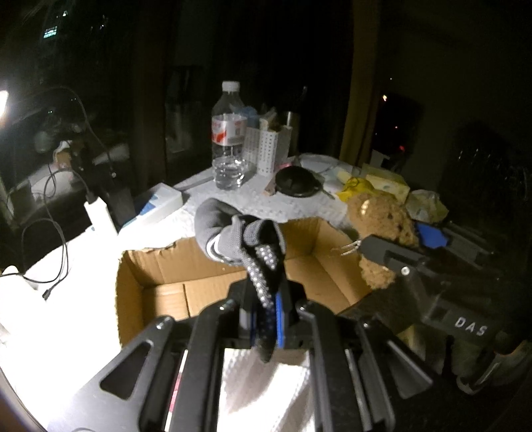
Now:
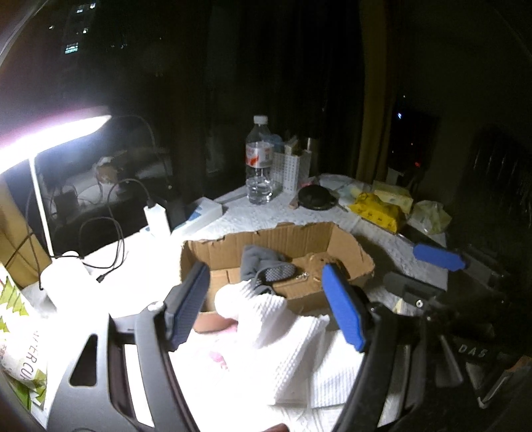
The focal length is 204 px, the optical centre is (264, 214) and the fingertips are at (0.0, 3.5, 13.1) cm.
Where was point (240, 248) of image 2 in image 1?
[199, 255]
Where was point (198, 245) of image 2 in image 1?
[142, 255]
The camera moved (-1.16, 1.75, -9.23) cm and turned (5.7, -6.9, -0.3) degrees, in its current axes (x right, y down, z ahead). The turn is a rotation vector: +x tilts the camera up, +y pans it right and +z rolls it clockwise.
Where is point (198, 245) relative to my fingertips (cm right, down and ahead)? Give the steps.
Same point in image 1: (142, 255)
Lens distortion: too large to triangulate
Depth ≈ 29.6 cm
Right of the camera ≈ -10.0 cm
Down from the camera ≈ 4.8 cm
Offset = (right, down, depth) - fingertips = (-10.0, 4.8, 29.6) - (0.0, 3.5, 13.1) = (-10.0, 1.3, 16.5) cm
Would closing now pinch that exact spot? no
